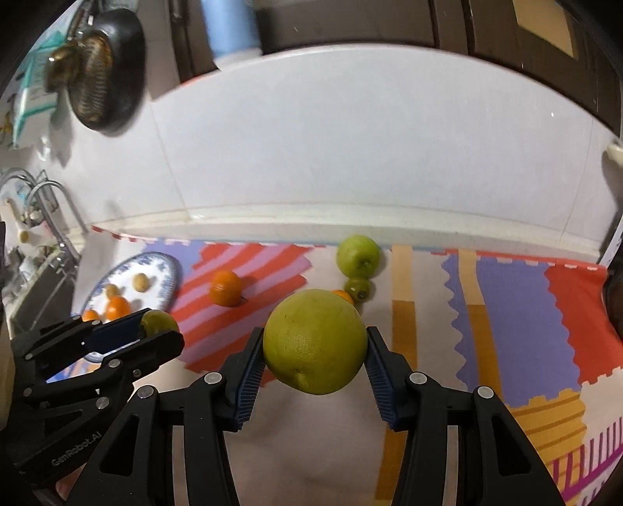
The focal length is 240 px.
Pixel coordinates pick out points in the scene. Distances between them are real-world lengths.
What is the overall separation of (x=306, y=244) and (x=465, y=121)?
24.6 centimetres

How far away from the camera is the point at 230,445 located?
0.495ft

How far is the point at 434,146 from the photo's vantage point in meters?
0.204

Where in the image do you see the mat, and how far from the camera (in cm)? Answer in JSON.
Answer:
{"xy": [506, 311], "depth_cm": 20.6}

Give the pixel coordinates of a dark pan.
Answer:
(105, 70)

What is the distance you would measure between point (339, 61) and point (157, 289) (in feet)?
1.167

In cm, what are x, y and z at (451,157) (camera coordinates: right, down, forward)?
(14.6, -11.8, 20.6)

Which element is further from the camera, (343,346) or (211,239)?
(211,239)

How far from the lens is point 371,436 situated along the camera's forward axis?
0.150m

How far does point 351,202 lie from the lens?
0.278 m

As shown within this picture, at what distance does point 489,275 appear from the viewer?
0.786 feet

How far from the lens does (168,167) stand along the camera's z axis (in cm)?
28.7

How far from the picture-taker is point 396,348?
0.204 meters

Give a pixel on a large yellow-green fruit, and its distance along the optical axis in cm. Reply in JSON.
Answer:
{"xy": [314, 342], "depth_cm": 8.8}

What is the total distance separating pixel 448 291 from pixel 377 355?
19.8 centimetres

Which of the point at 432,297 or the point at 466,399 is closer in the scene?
the point at 466,399

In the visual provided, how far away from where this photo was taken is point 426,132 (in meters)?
0.197

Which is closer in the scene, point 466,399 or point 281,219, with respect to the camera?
point 466,399

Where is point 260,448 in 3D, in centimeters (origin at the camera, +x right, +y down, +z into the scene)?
(-4.4, 14.5, 14.9)

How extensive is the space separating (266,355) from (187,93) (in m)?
0.303
